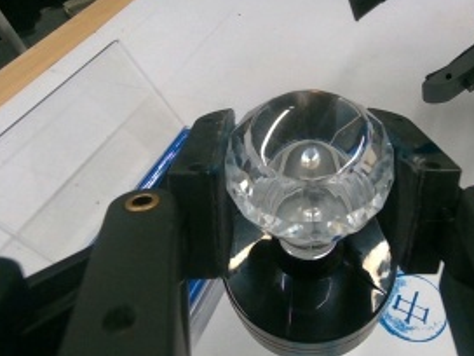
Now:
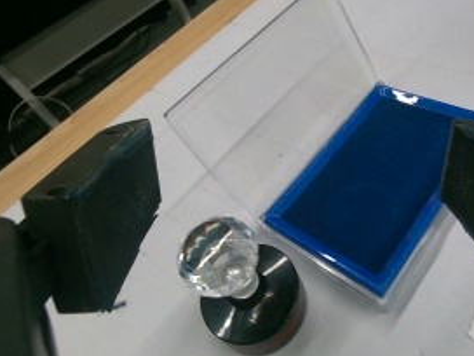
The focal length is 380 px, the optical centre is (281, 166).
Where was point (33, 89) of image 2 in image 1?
out of view
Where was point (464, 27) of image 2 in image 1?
[262, 72]
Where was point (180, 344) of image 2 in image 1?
out of view
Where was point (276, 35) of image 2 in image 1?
[71, 95]
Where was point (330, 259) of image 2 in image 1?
hidden
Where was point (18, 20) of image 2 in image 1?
out of view
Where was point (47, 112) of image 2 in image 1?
out of view
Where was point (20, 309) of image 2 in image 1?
on the gripper
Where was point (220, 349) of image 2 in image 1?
out of view
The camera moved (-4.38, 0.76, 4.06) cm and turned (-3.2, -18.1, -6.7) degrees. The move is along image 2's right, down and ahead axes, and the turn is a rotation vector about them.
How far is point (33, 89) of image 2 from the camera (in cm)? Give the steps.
Match in image 1: out of view, so can't triangulate
Depth by eye ≈ 150.5 cm
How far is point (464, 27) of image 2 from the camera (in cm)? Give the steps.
Match in image 1: (262, 72)
Lens distortion: small
Without the rotation = (262, 72) rotated by (3.2, 18.1, 6.7) degrees = (398, 50)
Disparity in x = 398 - 464 = -66 px
Pixels from centre = 398 - 281 = 117 px
Depth = (focal length · move right - pixels from centre · move ahead) / disparity = (380 · (-4.38) - 117 · 4.06) / (-66) = (-1664.4 - 475.02) / (-66) = -2139.42 / (-66) = 32.4 cm
